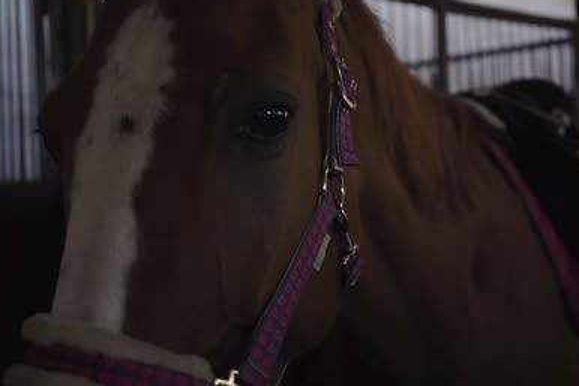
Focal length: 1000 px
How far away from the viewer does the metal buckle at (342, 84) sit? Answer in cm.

94.1 cm.

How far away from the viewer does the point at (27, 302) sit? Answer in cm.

124.2 cm.

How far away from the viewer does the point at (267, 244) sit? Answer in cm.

86.1 cm.

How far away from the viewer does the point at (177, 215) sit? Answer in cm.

80.9 cm.

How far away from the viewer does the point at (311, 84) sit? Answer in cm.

92.3 cm.

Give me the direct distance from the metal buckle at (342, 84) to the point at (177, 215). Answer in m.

0.227 m.

